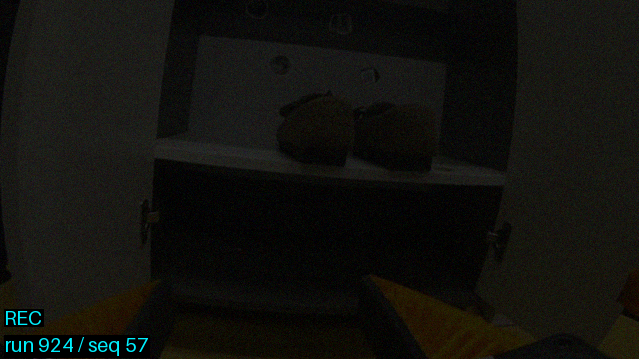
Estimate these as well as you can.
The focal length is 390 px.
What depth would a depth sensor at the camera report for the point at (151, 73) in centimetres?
37.4 cm
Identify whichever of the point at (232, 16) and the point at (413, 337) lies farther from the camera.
the point at (232, 16)
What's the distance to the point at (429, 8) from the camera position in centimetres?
67.2 cm
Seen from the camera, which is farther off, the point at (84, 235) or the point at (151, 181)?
the point at (151, 181)
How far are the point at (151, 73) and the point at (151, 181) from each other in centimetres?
14.9 cm
